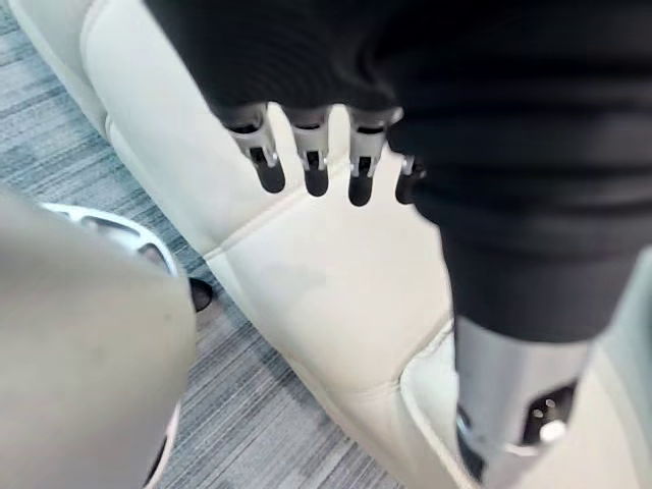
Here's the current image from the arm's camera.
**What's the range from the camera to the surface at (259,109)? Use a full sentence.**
From the lens, the surface at (259,109) is about 9.0 centimeters away.

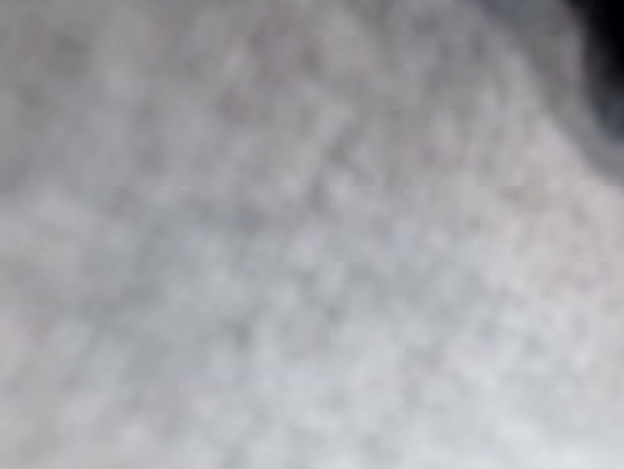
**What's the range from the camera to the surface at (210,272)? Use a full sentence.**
From the lens, the surface at (210,272) is about 5.0 centimeters away.

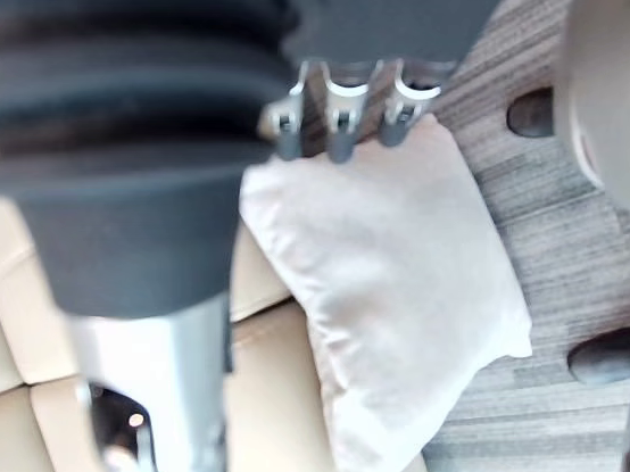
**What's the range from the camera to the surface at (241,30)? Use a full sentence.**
From the lens, the surface at (241,30) is about 5.6 centimeters away.

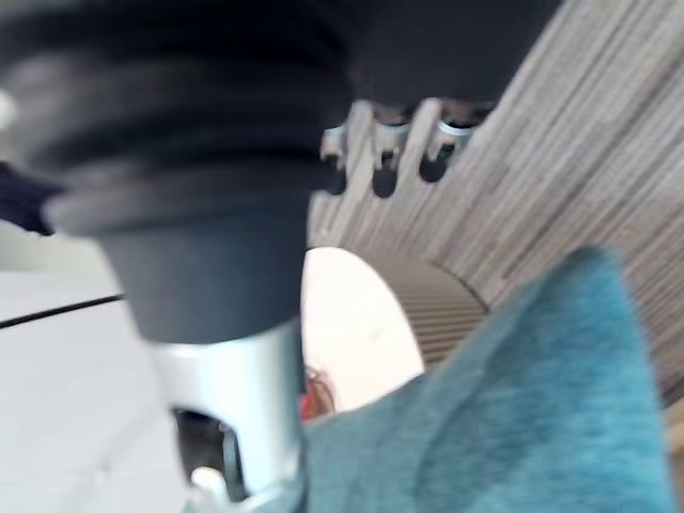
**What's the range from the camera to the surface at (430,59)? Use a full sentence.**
From the lens, the surface at (430,59) is about 8.1 centimeters away.

